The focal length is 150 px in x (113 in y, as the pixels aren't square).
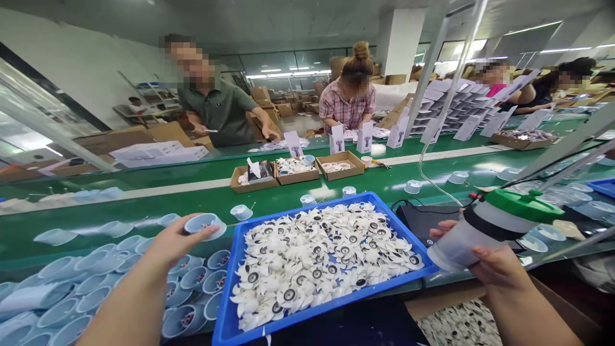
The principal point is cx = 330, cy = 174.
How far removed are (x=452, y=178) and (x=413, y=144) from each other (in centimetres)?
56.4

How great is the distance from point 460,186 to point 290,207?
751 mm

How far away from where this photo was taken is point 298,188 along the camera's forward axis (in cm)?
72.5

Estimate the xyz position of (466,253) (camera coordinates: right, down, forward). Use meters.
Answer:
(0.202, 0.156, 0.225)

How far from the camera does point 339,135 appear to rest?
0.857 meters

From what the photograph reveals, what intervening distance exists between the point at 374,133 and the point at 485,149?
703 millimetres

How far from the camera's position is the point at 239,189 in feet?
2.273

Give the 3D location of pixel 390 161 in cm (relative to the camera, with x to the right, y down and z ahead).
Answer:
(31.7, -9.3, 81.1)

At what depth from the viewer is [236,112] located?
110.0 centimetres

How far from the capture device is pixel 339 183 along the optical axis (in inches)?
30.78

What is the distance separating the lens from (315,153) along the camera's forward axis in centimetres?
118.0

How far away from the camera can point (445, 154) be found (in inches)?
35.06

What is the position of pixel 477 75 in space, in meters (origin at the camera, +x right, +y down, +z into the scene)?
(1.253, -1.130, 1.285)

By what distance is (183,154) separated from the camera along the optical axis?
106.3cm

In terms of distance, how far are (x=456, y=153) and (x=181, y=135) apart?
9.074ft

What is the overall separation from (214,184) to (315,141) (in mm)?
796

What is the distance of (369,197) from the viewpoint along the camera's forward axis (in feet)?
1.706
